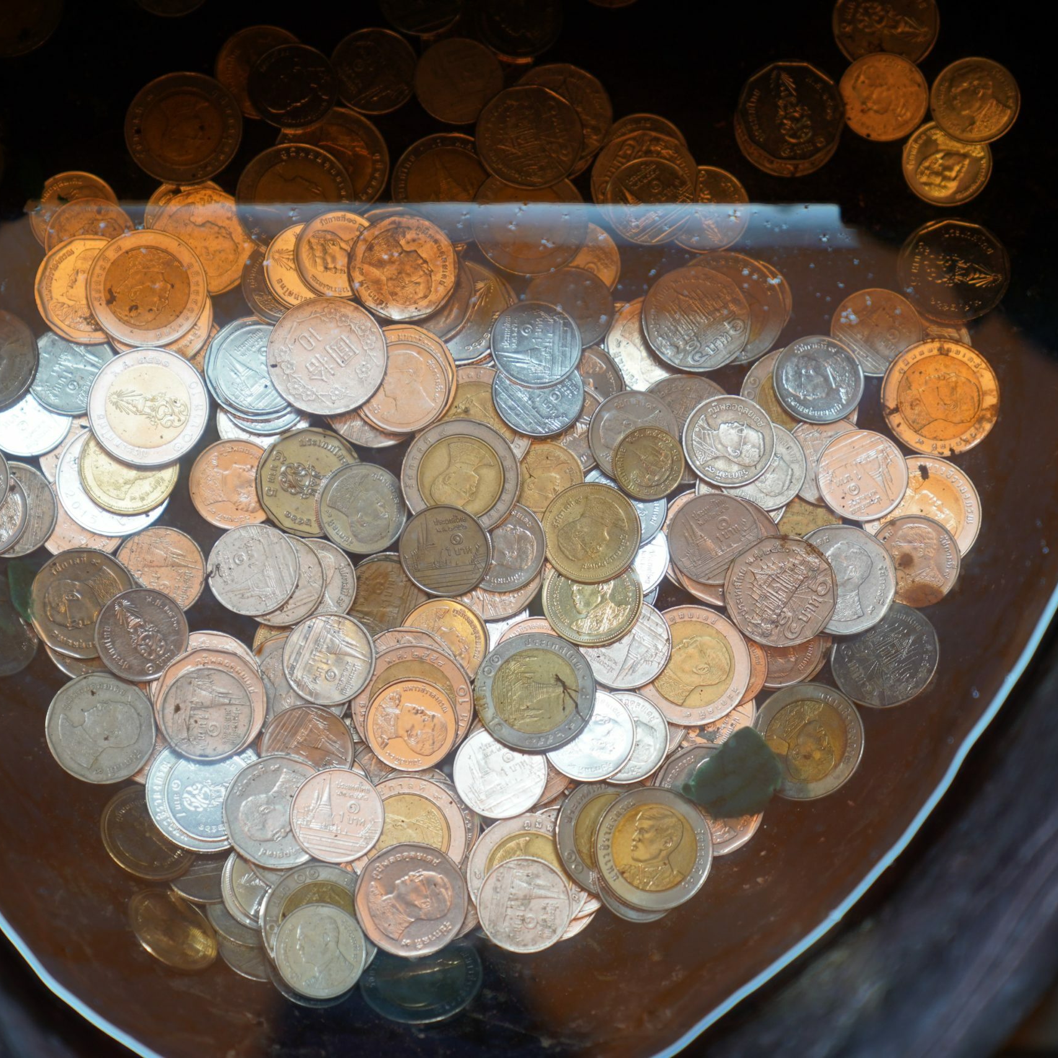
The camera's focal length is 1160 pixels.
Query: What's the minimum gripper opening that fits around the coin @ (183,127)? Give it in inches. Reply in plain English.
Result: The estimated width of the coin @ (183,127) is 1.0 in.
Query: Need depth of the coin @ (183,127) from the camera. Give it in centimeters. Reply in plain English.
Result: In camera coordinates, the coin @ (183,127) has a depth of 25.3 cm.
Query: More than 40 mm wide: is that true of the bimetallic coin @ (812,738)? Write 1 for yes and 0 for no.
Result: 0
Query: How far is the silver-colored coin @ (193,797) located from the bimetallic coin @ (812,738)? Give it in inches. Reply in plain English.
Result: The distance from the silver-colored coin @ (193,797) to the bimetallic coin @ (812,738) is 5.4 in.
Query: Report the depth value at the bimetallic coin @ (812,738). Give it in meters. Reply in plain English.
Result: The bimetallic coin @ (812,738) has a depth from the camera of 0.255 m.
